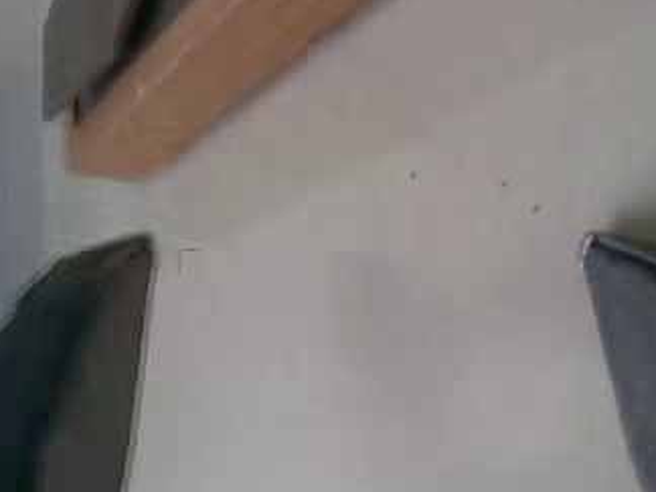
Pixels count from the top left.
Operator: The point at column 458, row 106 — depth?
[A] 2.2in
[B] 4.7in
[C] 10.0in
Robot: B
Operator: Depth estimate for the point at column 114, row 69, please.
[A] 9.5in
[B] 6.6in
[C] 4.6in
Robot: B
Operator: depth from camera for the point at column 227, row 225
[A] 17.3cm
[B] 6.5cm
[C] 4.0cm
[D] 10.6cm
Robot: A
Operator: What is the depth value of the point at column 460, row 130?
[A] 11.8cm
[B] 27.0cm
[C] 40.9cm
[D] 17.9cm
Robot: A
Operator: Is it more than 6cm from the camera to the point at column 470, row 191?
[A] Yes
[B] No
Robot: A
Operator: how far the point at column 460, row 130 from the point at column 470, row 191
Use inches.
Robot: 0.4in.
